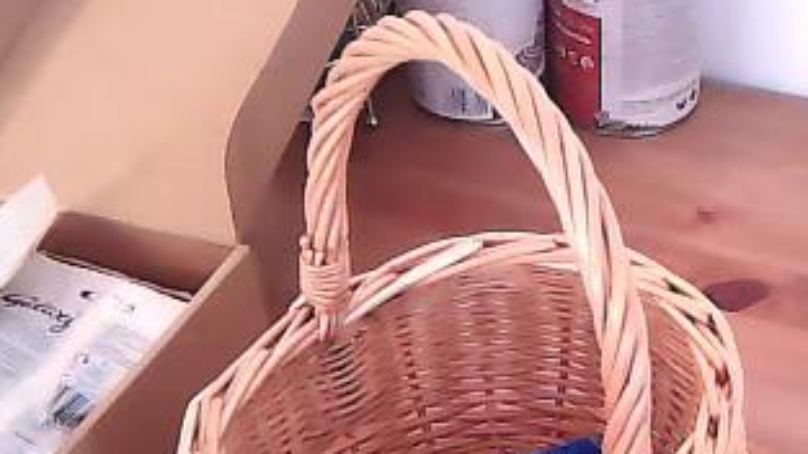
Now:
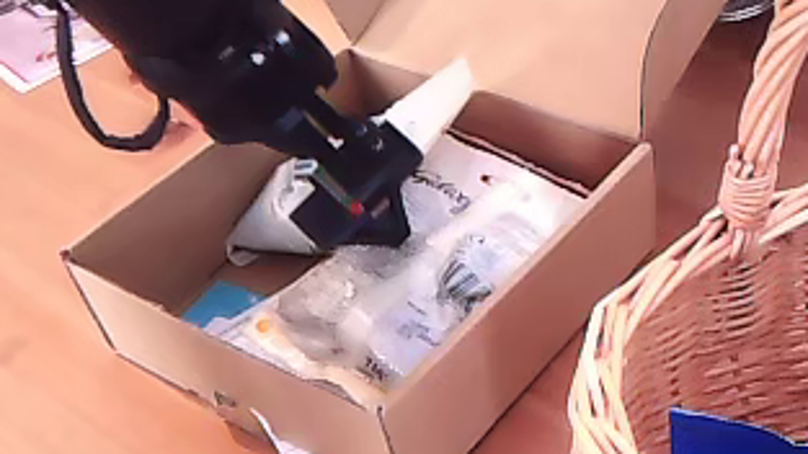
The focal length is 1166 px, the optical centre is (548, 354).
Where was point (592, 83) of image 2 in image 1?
[181, 194]
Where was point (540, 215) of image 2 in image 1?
[147, 325]
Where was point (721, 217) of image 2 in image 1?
[306, 305]
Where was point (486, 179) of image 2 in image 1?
[87, 294]
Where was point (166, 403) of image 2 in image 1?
out of view
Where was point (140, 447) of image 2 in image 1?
out of view
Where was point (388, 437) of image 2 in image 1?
out of view
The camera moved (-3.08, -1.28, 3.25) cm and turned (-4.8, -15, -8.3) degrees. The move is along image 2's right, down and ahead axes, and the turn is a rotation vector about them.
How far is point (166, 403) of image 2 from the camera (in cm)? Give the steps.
In image 1: out of view, so can't triangulate
Estimated depth ≈ 56.5 cm
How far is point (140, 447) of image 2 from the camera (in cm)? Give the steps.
In image 1: out of view, so can't triangulate
Estimated depth ≈ 54.8 cm
